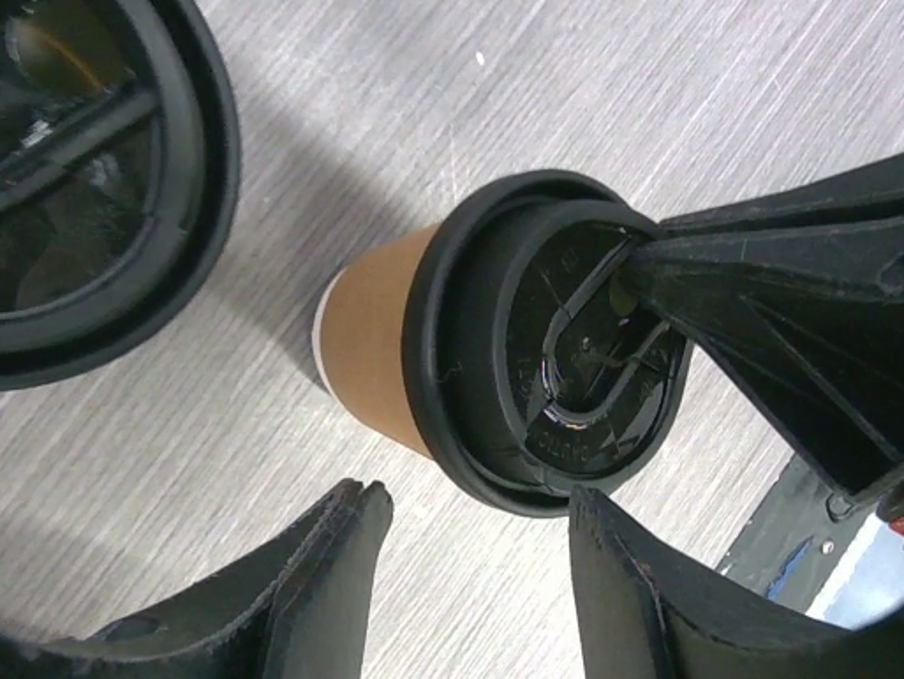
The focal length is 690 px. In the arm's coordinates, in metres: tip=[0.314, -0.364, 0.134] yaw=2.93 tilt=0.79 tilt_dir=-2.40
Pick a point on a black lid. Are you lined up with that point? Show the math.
Black lid: pixel (80, 126)
Going straight down, the gripper lands at: (427, 463)
Error right in the picture ≈ -0.064 m
Error up in the picture ≈ 0.071 m
Picture right, in the arm's axes = (cos(yaw), sin(yaw)) = (cos(2.93), sin(2.93)) = (-0.978, 0.210)
Picture up, in the arm's axes = (-sin(yaw), cos(yaw)) = (-0.210, -0.978)
Move = error right × picture right + error up × picture up = -0.064 × (-0.978, 0.210) + 0.071 × (-0.210, -0.978) = (0.048, -0.083) m
Target = tip + move = (0.314, -0.364) + (0.048, -0.083) = (0.362, -0.447) m
Length of the move = √(0.048² + (-0.083)²) = 0.096 m
Lined up (within 0.02 m)? 0.096 ≥ 0.02, so no
